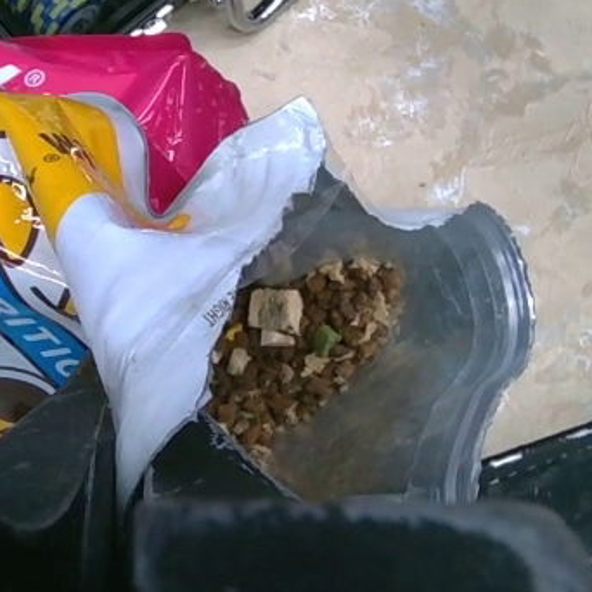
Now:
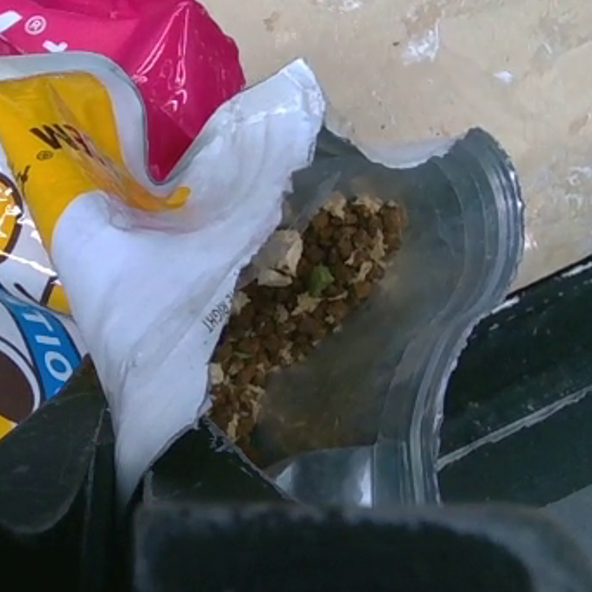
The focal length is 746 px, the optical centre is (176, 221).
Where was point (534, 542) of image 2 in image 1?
on the gripper
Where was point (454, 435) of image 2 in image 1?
out of view
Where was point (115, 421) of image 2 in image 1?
on the gripper
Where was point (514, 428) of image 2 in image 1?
out of view
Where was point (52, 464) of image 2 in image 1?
on the gripper
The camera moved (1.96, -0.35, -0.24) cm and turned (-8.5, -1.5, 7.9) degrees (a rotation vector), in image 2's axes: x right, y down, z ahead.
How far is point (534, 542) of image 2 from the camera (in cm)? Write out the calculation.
In image 1: it moves with the camera, so can't triangulate
Depth by eye ≈ 3.3 cm
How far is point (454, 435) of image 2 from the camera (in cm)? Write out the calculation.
In image 1: out of view, so can't triangulate
Depth by eye ≈ 39.4 cm
